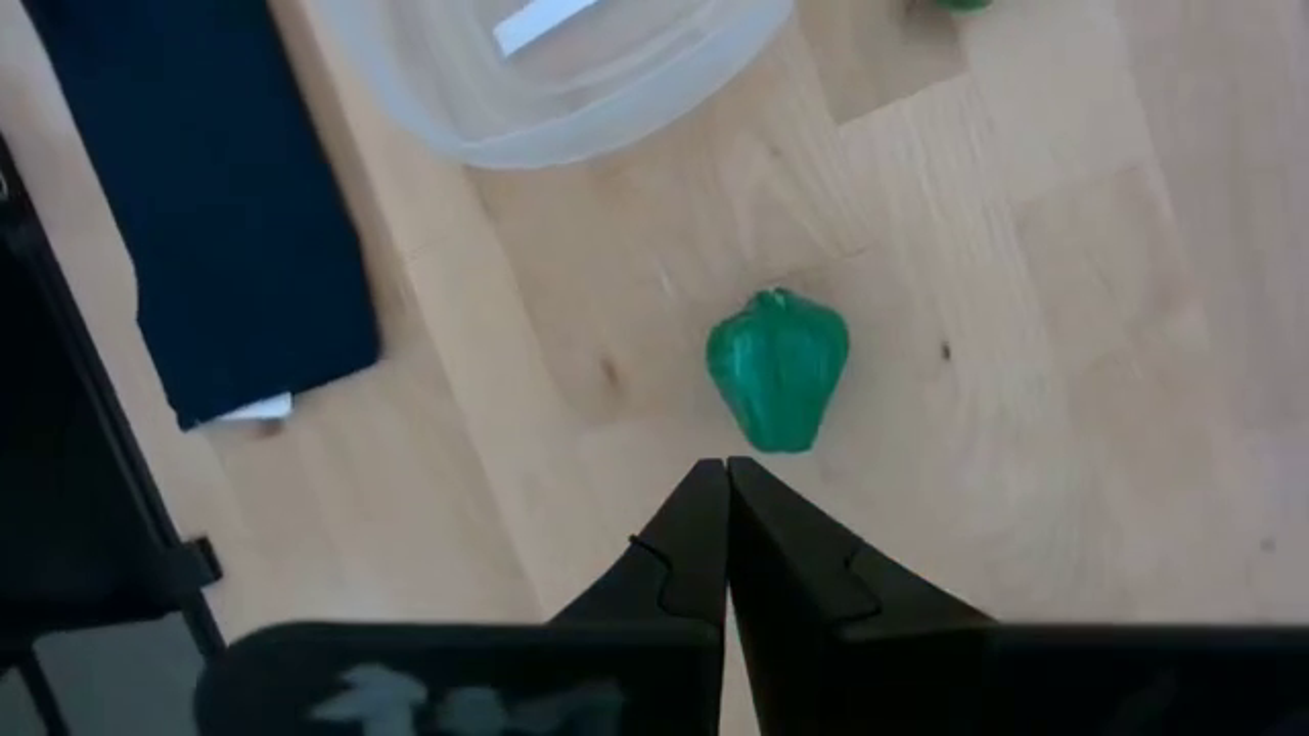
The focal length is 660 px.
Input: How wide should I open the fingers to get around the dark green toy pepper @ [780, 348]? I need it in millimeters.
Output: Approx. 45 mm.
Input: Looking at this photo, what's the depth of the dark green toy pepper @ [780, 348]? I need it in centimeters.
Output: Approx. 22.1 cm.
